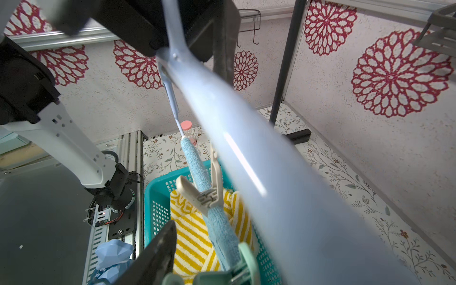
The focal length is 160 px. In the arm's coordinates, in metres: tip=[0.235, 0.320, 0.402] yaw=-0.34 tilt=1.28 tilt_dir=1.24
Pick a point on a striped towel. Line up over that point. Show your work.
Striped towel: pixel (195, 257)
Spot straight below the gripper: (227, 230)
Offset right in the image ≈ -0.077 m
Offset up in the image ≈ 0.053 m, ignoring height (the point only appears below the landing spot because of the viewpoint)
Image right, in the arm's axes = (cos(yaw), sin(yaw)) = (cos(-0.34), sin(-0.34)) = (0.943, -0.333)
Image up, in the arm's axes = (-sin(yaw), cos(yaw)) = (0.333, 0.943)
Move = offset right × image right + offset up × image up = -0.077 × (0.943, -0.333) + 0.053 × (0.333, 0.943) = (-0.055, 0.076) m
Target = tip + move = (0.235, 0.320) + (-0.055, 0.076) = (0.180, 0.396) m
Length of the move = √((-0.055)² + 0.076²) = 0.094 m
Lined up before moving (within 0.02 m)? 0.094 ≥ 0.02, so no
